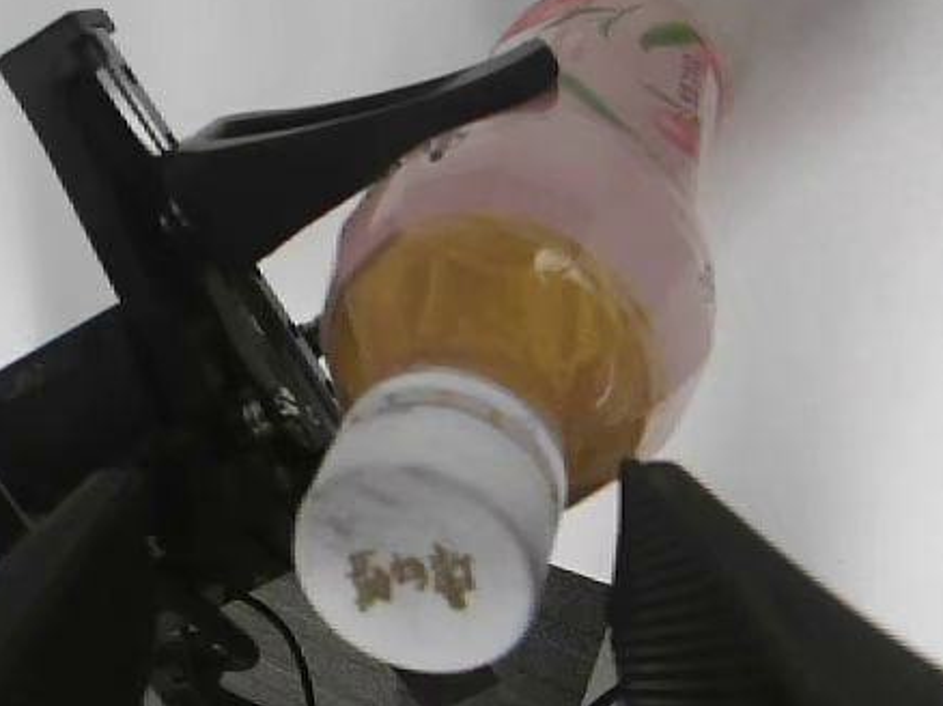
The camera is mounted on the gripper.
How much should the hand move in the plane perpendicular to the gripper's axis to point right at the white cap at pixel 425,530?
Right by 4mm, up by 4mm.

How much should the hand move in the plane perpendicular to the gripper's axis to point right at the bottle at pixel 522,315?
Right by 19mm, up by 17mm.

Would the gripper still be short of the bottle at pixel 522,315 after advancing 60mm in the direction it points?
No.

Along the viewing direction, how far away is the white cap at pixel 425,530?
116mm.

